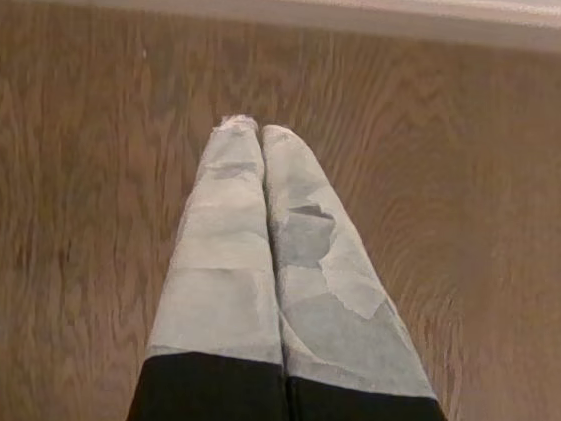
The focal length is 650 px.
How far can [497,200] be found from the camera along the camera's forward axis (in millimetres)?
677

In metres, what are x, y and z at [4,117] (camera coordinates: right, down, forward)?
(-0.275, -0.092, 0.607)

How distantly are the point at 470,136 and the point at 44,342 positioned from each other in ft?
1.531

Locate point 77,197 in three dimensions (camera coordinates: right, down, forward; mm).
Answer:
(-199, -13, 609)

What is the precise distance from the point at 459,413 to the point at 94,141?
0.437 m

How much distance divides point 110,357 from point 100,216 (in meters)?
0.134

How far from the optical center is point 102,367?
1.949 feet

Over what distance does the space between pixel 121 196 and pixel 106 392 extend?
0.185m

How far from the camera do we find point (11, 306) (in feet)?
1.925

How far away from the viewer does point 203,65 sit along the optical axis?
2.114ft

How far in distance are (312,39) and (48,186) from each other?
1.004 ft

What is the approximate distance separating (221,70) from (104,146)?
14.1 cm

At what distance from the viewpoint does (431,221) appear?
662 mm

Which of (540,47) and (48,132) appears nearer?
(48,132)

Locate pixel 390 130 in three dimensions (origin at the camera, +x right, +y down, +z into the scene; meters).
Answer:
(0.108, -0.082, 0.665)

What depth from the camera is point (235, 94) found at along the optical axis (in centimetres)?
64.5

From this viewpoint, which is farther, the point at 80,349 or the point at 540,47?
the point at 540,47

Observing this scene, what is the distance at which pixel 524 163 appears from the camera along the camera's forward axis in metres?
0.686

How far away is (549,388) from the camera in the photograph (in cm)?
66.7

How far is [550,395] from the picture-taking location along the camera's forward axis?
2.187 feet
